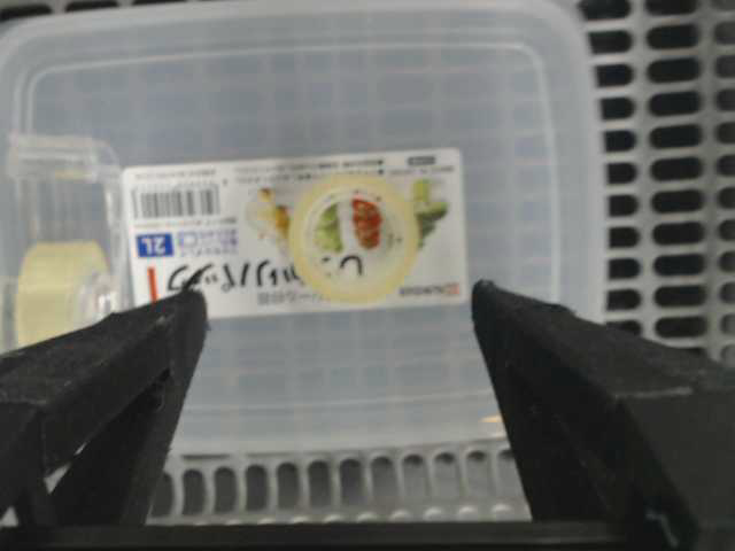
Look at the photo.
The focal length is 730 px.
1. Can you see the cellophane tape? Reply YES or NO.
YES.
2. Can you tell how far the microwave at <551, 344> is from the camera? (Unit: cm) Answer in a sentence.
I can't tell, because I don't see any microwave.
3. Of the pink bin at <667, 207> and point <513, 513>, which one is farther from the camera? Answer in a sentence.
This image doesn't seem to have a pink bin in it.
